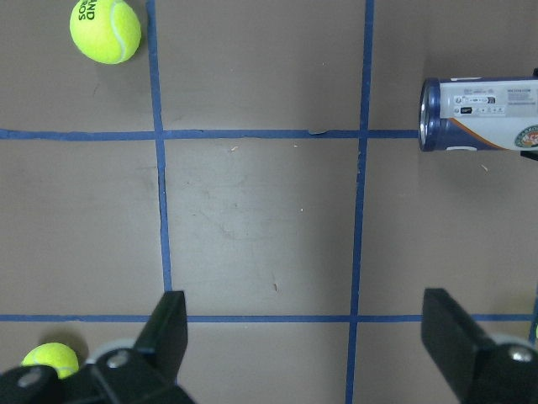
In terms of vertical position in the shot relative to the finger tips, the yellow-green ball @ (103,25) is further up.
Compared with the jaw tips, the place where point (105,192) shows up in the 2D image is higher.
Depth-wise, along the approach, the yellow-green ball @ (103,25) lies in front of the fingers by 25.4 centimeters.
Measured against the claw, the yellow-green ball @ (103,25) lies left.
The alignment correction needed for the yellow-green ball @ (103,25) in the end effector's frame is 18.4 centimeters left and 15.8 centimeters up.
